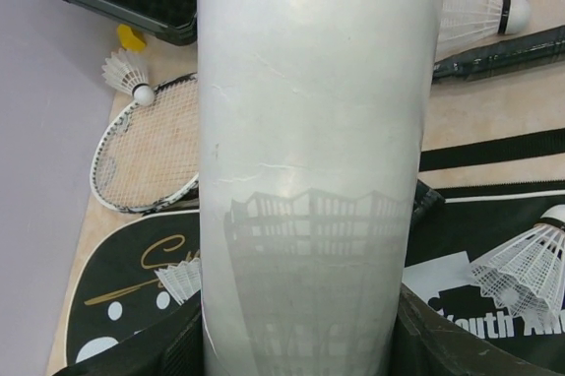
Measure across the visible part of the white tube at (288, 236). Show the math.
Physical size ≈ 4.5 cm
Endpoints: (202, 236), (406, 236)
Size in the image = 406 − 202 = 204 px
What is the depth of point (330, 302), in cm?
8.9
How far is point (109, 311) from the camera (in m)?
0.498
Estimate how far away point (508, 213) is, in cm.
31.1
